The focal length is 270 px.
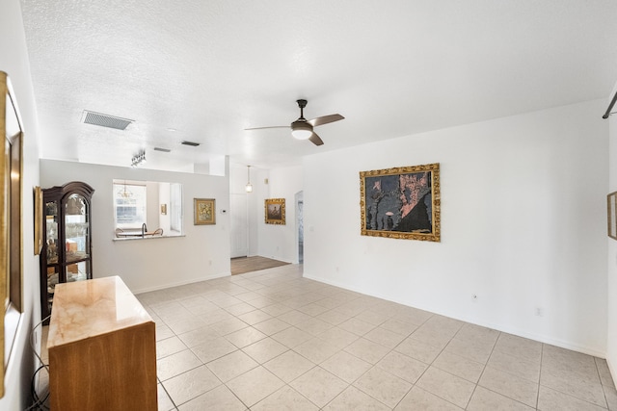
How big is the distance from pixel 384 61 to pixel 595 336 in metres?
3.76

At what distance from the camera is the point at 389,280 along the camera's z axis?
189 inches

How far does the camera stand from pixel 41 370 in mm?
2773

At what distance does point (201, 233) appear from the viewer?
20.1 feet

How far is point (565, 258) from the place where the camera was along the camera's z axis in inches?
126

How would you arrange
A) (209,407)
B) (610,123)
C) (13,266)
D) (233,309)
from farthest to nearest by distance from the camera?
(233,309), (610,123), (209,407), (13,266)

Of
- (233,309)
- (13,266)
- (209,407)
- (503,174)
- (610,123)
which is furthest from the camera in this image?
(233,309)

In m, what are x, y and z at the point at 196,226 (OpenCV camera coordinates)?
(-2.50, 0.47, 6.07)

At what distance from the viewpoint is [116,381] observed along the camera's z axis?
63.9 inches

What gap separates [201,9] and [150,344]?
2116mm

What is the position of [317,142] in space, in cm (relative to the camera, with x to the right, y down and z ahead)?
(12, -80, 351)

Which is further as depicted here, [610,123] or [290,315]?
[290,315]

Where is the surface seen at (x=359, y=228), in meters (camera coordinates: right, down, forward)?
(0.98, 0.45, 5.30)

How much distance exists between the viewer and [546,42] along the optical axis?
79.2 inches

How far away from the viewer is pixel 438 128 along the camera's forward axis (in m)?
4.15

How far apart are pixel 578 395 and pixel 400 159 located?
344 cm

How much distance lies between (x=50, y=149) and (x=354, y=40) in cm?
657

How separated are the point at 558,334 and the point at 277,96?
14.0 feet

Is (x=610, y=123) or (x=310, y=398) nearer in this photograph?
(x=310, y=398)

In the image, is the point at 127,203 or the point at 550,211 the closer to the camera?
the point at 550,211

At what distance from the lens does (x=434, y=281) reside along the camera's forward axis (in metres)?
4.25

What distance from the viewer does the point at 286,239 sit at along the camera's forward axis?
814cm

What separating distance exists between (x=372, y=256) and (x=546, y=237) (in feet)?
8.21
